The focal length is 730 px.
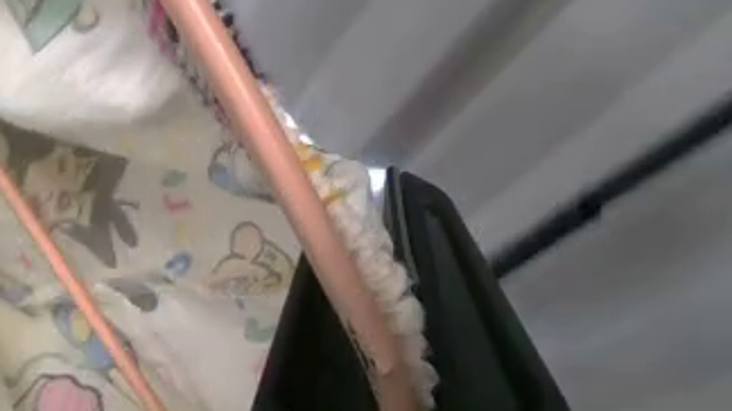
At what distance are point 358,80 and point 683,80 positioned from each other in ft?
1.688

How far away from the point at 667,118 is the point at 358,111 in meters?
0.518

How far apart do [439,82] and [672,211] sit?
38.4 cm

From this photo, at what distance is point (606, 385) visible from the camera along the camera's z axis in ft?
3.739

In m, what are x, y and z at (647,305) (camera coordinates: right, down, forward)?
(0.389, 0.141, 1.043)

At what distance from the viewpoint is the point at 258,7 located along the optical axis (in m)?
1.253

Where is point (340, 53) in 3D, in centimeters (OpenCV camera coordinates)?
(-4.6, -25.1, 120.7)

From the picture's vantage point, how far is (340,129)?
4.244 ft

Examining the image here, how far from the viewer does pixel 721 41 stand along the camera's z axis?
0.847 metres

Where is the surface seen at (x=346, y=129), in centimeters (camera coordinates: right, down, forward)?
(-3.7, -13.2, 128.3)

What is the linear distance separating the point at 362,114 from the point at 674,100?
1.702 feet

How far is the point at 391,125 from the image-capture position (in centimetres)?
124.4

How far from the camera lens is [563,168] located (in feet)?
3.474

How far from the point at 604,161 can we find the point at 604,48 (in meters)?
0.153

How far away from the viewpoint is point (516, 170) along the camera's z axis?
1121 millimetres

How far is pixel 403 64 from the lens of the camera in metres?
1.156

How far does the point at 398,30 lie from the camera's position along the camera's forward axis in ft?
3.693
